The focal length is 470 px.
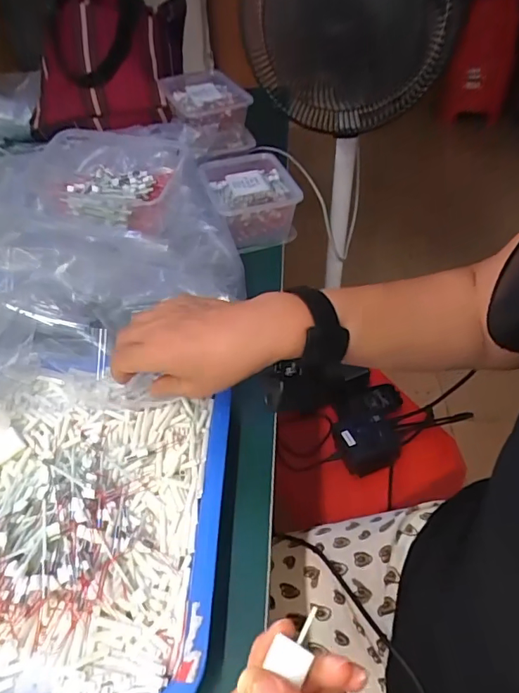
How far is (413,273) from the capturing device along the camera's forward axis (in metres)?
2.536

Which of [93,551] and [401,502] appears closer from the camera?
[93,551]

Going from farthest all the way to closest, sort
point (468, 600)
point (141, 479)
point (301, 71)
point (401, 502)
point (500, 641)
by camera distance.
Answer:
1. point (301, 71)
2. point (401, 502)
3. point (141, 479)
4. point (468, 600)
5. point (500, 641)

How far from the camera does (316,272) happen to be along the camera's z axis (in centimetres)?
116.6

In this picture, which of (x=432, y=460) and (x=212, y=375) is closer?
(x=212, y=375)

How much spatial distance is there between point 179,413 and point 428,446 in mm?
452

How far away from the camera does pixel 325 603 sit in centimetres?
46.2

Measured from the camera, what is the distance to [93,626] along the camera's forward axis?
30.4 centimetres

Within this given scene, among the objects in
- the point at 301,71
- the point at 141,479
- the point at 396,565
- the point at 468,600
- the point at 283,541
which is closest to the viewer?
the point at 468,600

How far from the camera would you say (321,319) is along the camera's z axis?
1.187ft

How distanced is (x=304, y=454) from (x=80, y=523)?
0.445 metres

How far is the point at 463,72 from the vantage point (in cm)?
213.4

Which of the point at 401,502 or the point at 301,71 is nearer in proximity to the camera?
the point at 401,502

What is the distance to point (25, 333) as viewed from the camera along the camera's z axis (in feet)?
1.362

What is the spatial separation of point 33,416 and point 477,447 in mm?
841

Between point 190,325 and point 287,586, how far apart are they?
293mm

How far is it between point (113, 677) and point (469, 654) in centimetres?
22.6

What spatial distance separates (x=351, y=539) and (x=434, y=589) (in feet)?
0.477

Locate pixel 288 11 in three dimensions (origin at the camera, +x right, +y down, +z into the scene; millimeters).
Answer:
(40, -459, 651)

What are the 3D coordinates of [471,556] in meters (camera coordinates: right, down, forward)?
(0.140, 0.138, 0.313)

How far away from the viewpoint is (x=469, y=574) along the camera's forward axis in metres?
0.314

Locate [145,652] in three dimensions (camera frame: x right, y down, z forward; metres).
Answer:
(-0.073, 0.194, 0.301)

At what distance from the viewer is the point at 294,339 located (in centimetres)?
35.8
